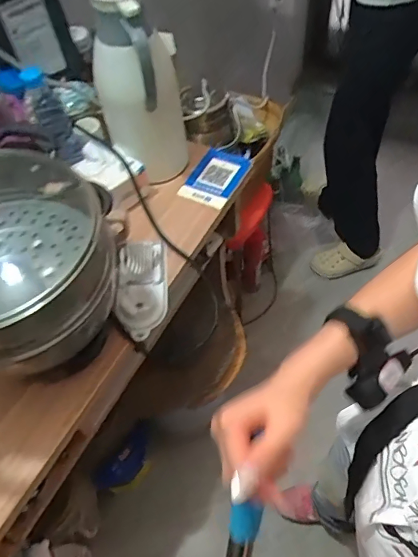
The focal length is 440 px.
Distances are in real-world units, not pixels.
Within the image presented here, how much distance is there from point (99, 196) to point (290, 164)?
1.117 m

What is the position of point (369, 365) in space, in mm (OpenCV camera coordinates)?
(150, 81, 396)

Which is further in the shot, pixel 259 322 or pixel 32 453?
pixel 259 322

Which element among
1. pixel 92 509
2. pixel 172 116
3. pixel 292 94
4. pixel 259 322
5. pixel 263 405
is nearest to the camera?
pixel 263 405

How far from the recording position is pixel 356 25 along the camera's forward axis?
3.824ft

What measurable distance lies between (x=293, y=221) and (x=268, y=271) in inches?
7.96

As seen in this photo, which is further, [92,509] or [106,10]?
[92,509]

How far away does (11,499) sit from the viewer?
563 millimetres

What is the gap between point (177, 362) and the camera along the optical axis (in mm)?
1003

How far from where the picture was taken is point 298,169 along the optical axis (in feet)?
5.520

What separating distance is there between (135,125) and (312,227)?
964mm

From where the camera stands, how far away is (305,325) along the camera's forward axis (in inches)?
62.90

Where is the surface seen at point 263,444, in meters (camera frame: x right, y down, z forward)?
(0.040, 0.121, 0.310)

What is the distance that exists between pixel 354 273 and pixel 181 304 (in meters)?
0.923

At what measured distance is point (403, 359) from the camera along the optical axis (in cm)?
41.3

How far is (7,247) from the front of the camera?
1.993 feet

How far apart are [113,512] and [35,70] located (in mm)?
1080

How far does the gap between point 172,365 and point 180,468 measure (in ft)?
1.809

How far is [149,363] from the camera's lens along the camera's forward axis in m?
0.959

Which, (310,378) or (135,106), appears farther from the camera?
(135,106)

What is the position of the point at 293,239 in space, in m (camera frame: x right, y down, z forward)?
(0.314, -0.140, 1.641)

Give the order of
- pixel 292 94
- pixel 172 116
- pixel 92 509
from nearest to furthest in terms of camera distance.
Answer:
pixel 172 116 < pixel 92 509 < pixel 292 94

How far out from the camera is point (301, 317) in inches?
63.24
